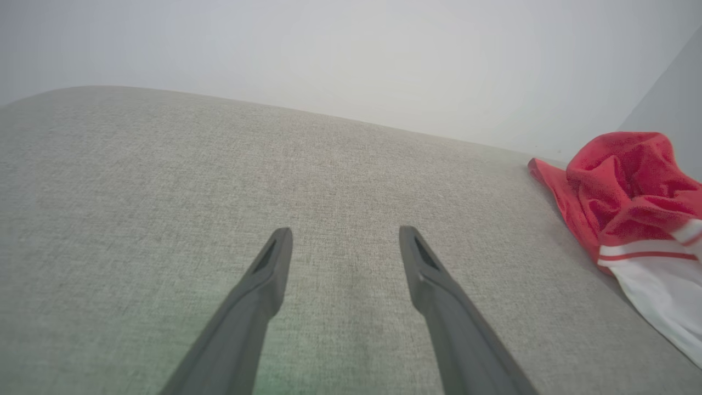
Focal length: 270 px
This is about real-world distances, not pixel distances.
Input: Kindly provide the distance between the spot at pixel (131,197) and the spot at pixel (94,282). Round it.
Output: 6 centimeters
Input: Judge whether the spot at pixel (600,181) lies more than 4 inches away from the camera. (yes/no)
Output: Yes
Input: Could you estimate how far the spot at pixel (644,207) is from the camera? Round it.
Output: 18 centimeters
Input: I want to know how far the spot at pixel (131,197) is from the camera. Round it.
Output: 17 centimeters
